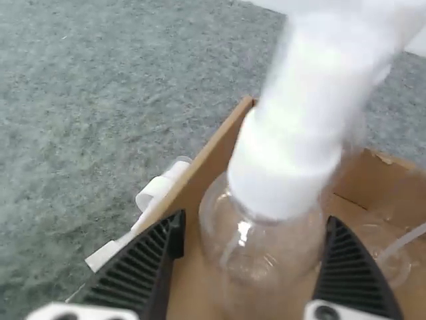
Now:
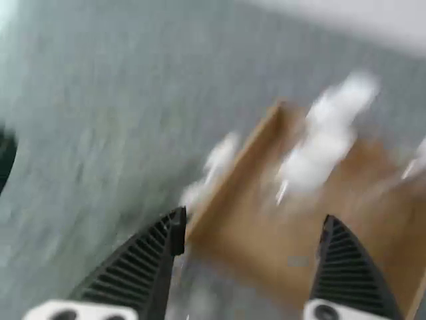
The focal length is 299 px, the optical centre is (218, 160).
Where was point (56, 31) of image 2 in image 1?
out of view
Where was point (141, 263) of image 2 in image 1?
on the gripper
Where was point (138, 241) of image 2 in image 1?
on the gripper
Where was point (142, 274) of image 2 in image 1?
on the gripper
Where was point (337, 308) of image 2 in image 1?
on the gripper
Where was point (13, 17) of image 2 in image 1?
out of view
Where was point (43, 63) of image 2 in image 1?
out of view
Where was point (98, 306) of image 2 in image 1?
on the gripper
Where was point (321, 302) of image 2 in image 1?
on the gripper
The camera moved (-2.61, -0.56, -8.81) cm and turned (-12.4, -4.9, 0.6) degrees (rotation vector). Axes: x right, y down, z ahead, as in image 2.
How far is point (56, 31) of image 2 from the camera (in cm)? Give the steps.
In image 1: out of view, so can't triangulate
Estimated depth ≈ 43.7 cm
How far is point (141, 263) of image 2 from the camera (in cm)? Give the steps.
In image 1: it moves with the camera, so can't triangulate
Estimated depth ≈ 9.9 cm
